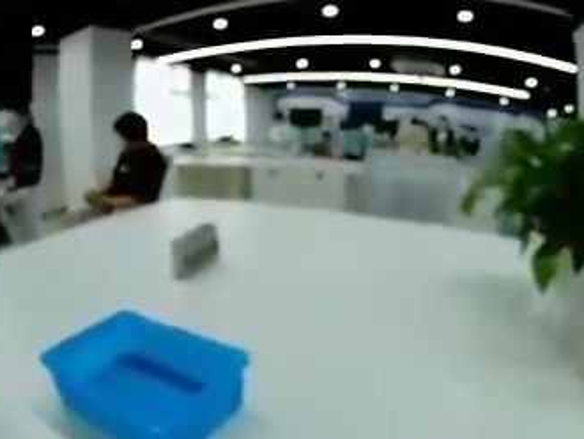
| depth margin pixel [184, 29] over pixel [174, 300] | 402 centimetres |
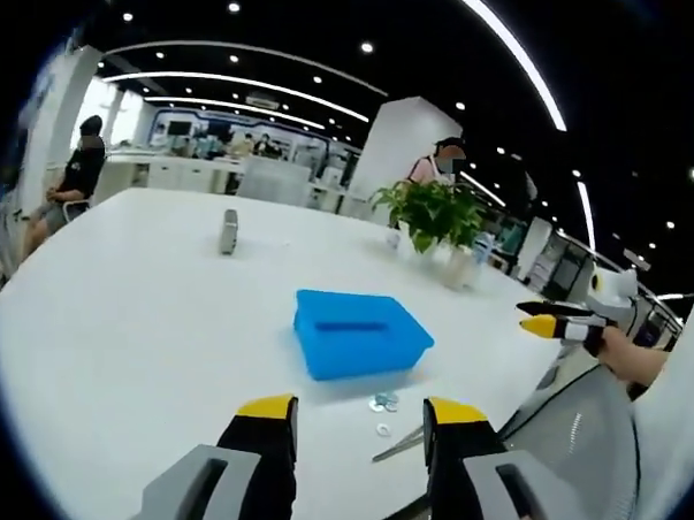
| depth margin pixel [431, 316] over pixel [259, 336] | 21 centimetres |
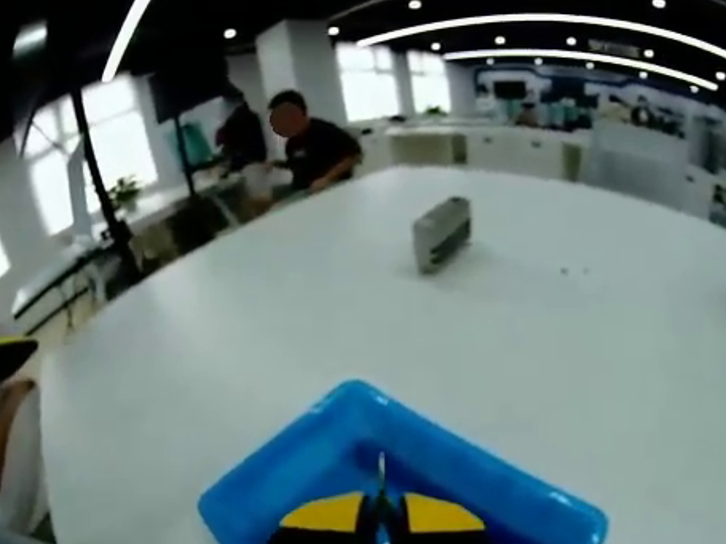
| depth margin pixel [243, 257] over pixel [377, 367] | 31 centimetres |
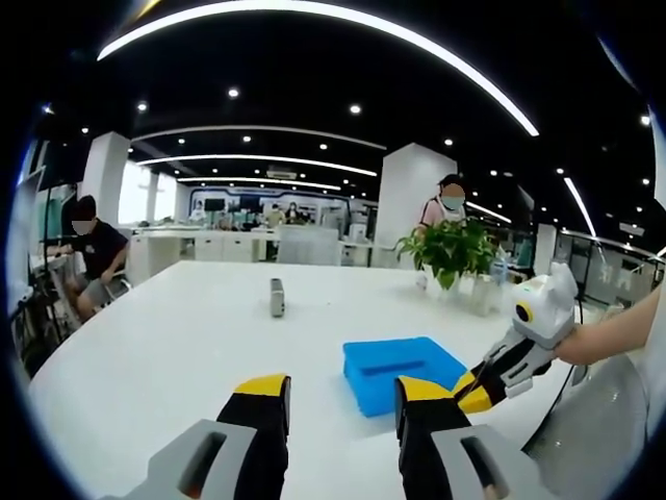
| depth margin pixel [204, 136] over pixel [384, 323] | 246 centimetres |
